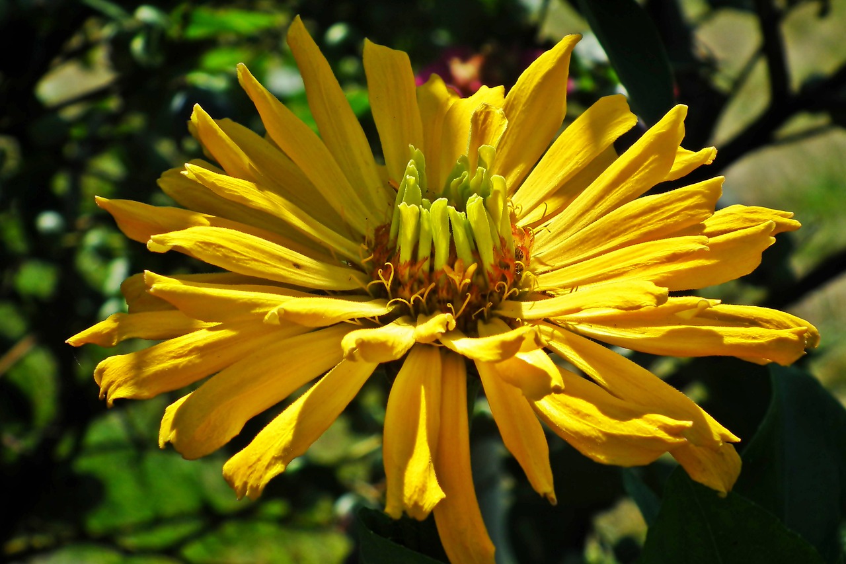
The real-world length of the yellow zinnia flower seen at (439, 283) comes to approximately 8.6cm.
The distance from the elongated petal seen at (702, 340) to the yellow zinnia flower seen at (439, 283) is 3.9cm.
